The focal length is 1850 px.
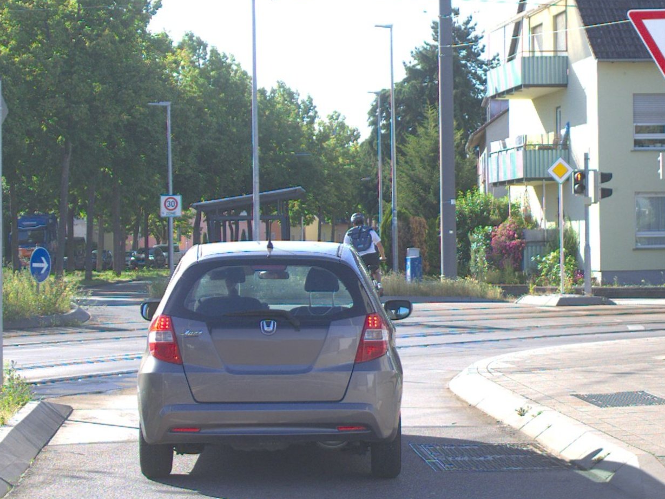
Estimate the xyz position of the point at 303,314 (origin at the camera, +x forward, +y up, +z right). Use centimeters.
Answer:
(1112, -39, -17)

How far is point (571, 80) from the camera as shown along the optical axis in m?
54.8

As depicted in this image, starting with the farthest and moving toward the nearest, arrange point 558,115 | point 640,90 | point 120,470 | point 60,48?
point 60,48
point 558,115
point 640,90
point 120,470

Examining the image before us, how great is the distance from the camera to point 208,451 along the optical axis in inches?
436

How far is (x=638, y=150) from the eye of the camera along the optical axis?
51785 mm

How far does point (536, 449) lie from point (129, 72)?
180 ft

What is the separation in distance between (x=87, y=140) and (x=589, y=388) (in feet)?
175

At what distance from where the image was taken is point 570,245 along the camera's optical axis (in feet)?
179

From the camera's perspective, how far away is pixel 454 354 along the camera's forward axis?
2449 cm

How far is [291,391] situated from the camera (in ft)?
36.1

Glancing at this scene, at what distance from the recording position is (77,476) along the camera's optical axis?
12167 millimetres

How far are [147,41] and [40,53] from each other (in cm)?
843

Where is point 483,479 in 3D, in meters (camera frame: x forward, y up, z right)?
(11.98, -1.48, 0.98)

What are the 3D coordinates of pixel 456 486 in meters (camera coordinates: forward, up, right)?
(11.64, -1.48, 0.78)

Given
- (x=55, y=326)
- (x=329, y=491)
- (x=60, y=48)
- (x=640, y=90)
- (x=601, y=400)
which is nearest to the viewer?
(x=329, y=491)

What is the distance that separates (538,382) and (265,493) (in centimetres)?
699

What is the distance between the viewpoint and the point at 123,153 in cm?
7166

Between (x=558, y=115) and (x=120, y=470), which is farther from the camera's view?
(x=558, y=115)

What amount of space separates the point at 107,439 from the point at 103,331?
14908 mm

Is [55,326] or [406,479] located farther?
[55,326]

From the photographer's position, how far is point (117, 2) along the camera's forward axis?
6631 cm

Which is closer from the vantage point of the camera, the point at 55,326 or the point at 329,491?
the point at 329,491

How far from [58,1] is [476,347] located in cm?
4307
